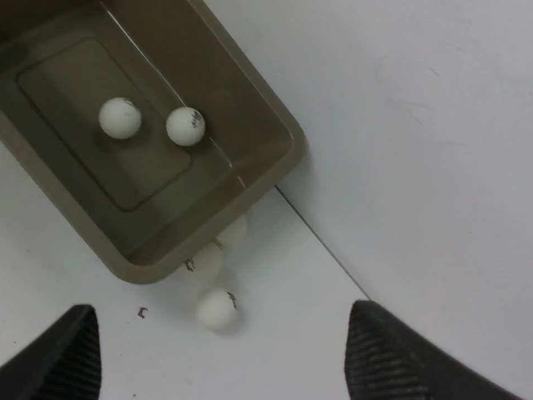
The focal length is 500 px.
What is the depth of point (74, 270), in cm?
45.6
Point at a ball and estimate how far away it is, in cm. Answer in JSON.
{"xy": [119, 114], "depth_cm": 46.5}
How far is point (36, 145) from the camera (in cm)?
47.2
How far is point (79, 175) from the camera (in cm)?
47.9
